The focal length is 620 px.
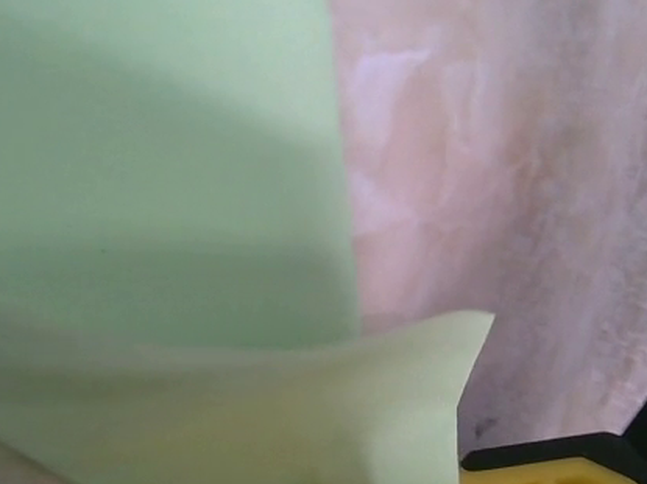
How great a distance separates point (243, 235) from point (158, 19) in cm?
2.8

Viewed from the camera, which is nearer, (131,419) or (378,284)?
(131,419)

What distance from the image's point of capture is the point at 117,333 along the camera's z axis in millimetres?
70

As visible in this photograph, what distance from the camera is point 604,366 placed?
0.843 feet

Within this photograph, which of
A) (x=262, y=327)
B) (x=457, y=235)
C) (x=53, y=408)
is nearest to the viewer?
(x=53, y=408)

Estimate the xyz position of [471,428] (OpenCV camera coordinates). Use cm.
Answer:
(3.9, 4.9, 15.6)

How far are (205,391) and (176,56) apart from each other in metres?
0.042

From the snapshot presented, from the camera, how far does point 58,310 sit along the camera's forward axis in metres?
0.064

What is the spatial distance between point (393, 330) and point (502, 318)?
5.4 centimetres

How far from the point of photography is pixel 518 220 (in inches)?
6.00

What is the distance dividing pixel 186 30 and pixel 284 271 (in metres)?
0.035

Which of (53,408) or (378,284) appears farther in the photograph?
(378,284)

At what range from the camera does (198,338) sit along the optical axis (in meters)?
0.080

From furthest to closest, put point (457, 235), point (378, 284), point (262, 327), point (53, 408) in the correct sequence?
point (457, 235) → point (378, 284) → point (262, 327) → point (53, 408)

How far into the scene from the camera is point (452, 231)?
12.7 centimetres

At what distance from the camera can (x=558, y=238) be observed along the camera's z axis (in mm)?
178

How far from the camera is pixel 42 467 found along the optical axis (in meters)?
0.066

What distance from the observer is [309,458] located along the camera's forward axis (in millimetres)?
95

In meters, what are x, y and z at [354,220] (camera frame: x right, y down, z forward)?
(0.005, -0.003, 0.101)

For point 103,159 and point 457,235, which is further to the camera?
point 457,235

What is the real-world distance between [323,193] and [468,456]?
0.197ft

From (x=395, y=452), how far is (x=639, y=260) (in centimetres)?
20.9

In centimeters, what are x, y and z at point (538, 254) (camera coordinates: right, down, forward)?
(6.0, 0.3, 16.8)
